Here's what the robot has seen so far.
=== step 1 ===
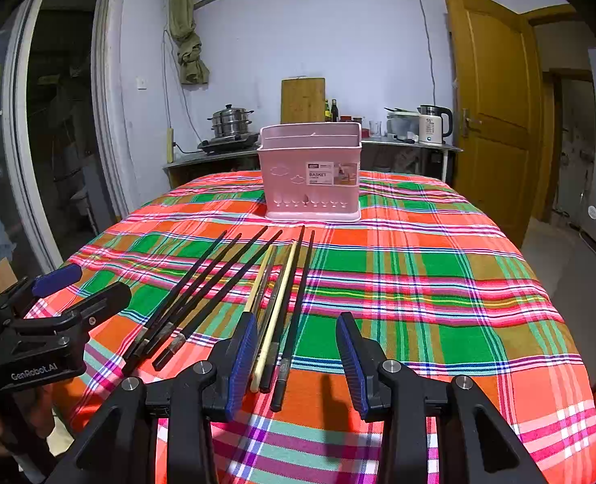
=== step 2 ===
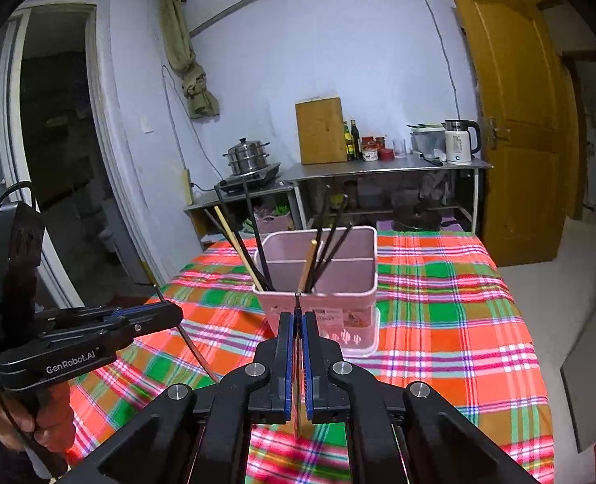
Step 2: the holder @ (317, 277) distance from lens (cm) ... 25
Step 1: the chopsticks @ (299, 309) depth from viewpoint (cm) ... 21
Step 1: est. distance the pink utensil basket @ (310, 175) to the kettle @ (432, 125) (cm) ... 122
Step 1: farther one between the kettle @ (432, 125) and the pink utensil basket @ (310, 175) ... kettle
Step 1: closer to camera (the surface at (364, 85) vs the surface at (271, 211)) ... surface at (271, 211)
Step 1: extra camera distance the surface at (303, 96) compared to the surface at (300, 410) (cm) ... 141
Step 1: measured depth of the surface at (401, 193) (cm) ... 45
